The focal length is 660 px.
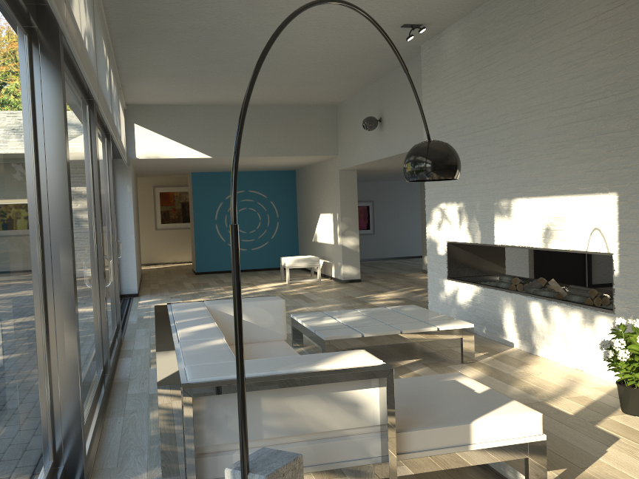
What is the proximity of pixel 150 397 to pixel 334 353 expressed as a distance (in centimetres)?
231

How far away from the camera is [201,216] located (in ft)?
46.2

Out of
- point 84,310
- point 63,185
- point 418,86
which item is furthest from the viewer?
point 418,86

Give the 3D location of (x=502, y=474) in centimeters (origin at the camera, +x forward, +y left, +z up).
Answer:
(290, -81, -104)

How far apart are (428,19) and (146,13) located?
8.67ft

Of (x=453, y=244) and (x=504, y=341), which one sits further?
(x=453, y=244)

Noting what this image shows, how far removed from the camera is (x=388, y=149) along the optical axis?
888cm

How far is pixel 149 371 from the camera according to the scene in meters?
5.30

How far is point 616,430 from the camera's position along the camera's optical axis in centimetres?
352

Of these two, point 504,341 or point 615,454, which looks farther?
point 504,341

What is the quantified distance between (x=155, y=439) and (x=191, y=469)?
4.93 feet

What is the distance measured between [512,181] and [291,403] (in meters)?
3.78

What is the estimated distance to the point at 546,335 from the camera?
17.1 ft

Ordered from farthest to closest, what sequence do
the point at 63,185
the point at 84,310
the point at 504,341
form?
the point at 504,341 > the point at 84,310 > the point at 63,185

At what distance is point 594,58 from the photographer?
4502 mm

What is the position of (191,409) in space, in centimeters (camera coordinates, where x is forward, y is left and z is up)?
(225, 44, -59)

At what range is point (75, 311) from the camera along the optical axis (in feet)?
9.84

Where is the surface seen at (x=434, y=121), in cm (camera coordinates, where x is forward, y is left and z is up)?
(705, -123, 126)

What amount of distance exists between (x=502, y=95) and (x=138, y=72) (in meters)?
4.59

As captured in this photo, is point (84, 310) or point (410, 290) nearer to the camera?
point (84, 310)

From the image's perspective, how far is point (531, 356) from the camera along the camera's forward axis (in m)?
5.31

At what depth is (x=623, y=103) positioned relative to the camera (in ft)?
13.9

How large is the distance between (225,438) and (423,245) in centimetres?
1059
